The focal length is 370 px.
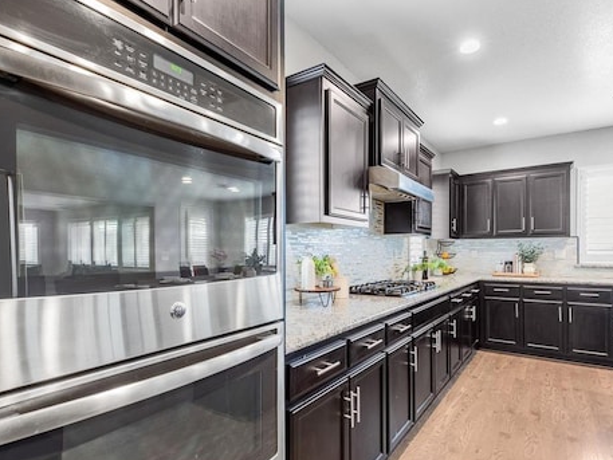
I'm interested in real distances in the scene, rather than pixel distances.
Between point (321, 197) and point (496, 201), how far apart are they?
12.1ft

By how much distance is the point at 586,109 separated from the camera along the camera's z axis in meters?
3.92

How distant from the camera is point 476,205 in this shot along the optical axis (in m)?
5.02

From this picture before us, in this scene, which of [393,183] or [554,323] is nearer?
[393,183]

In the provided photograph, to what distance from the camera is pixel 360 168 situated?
2.57 metres

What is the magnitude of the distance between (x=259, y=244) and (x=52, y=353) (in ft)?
1.88

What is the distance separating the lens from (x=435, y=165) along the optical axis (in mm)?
5575

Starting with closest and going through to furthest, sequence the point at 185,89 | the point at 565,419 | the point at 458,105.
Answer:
the point at 185,89
the point at 565,419
the point at 458,105

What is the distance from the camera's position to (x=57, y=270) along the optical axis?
70 cm

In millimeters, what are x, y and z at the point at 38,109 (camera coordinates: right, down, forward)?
(-457, -205, 684)

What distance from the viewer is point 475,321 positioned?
14.3 ft

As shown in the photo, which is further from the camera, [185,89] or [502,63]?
[502,63]

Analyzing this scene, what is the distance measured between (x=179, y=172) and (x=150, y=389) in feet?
1.61

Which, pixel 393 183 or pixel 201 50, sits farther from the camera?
pixel 393 183

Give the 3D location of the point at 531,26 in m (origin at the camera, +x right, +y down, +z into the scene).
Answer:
(1.54, -1.38, 2.50)

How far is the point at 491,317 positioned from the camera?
4.49 meters

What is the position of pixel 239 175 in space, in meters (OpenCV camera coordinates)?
(-0.19, -0.15, 1.08)

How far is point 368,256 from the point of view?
3.55 meters

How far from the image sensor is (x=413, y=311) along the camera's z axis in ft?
8.11

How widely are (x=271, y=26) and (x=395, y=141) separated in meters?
1.91

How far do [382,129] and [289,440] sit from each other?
219cm

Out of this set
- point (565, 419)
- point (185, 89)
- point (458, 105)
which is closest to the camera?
point (185, 89)

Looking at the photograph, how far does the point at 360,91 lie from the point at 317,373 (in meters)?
1.98
